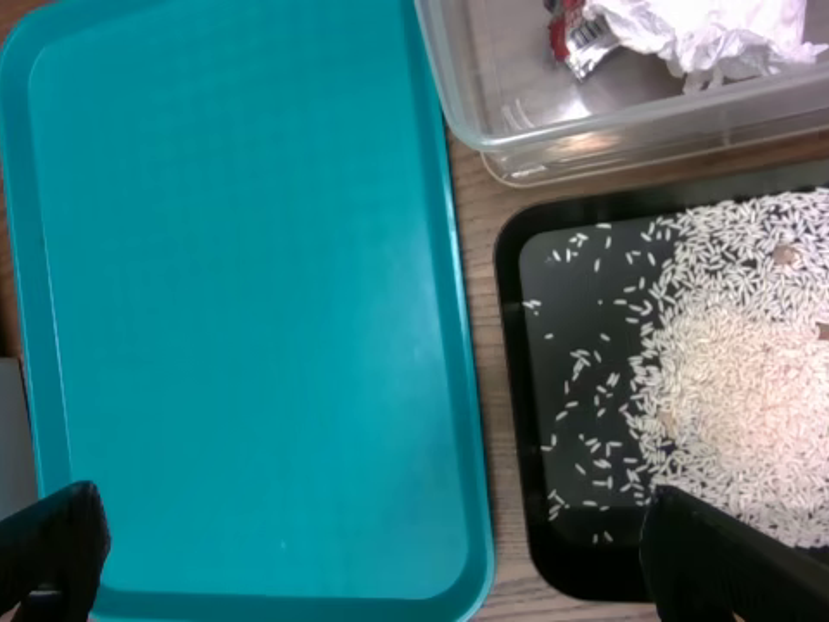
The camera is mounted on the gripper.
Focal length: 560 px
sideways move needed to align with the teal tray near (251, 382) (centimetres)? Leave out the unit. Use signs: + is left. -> +7.6
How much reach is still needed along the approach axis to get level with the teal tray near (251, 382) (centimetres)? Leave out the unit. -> 22.6
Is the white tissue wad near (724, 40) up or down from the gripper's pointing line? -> up
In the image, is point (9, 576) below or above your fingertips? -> below
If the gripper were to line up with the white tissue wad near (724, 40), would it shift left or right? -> right
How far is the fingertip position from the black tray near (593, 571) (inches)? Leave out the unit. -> 9.9
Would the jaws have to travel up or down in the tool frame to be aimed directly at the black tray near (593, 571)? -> down
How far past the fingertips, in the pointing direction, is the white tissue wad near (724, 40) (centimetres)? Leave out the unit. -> 16.9
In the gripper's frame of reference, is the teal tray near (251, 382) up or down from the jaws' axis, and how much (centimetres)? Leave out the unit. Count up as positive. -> -11.5
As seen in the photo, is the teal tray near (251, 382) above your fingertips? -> yes
